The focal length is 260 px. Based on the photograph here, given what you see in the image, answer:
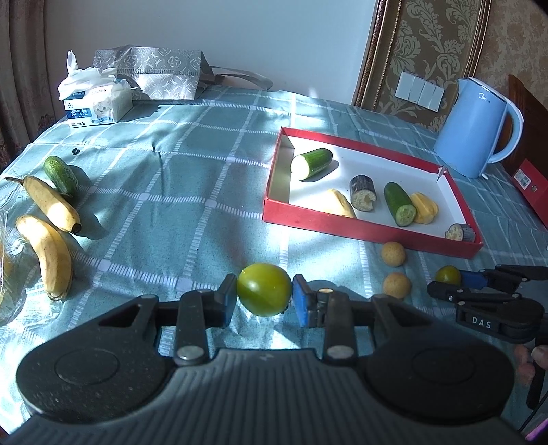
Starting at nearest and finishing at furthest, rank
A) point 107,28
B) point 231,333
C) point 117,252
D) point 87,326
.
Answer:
point 87,326
point 231,333
point 117,252
point 107,28

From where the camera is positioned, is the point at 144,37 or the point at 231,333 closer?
the point at 231,333

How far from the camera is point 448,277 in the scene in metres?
0.218

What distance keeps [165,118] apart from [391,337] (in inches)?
19.82

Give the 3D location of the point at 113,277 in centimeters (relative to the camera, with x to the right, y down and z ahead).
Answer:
(-14.6, 5.8, 20.9)

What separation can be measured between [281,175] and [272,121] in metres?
0.188

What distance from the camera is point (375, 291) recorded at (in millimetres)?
237

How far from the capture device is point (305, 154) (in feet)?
1.095

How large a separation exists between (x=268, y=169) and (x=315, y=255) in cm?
15.5

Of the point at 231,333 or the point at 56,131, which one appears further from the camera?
the point at 56,131

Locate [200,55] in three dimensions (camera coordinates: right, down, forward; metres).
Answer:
(-0.138, -0.343, 0.451)

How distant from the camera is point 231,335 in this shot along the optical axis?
7.46 inches

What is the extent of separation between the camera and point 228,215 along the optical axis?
283mm

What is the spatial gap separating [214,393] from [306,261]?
0.217 metres

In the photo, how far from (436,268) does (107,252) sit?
38.3cm

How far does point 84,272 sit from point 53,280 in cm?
3.9

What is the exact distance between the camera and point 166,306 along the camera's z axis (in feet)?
0.296

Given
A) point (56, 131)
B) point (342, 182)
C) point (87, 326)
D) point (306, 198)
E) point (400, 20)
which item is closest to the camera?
point (87, 326)

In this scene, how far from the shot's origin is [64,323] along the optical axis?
6.36 inches

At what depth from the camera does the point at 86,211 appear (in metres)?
0.262

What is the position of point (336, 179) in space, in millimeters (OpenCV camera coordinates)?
(102, -54, 359)

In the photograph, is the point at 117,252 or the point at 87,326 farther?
the point at 117,252

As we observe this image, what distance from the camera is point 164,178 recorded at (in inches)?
12.56
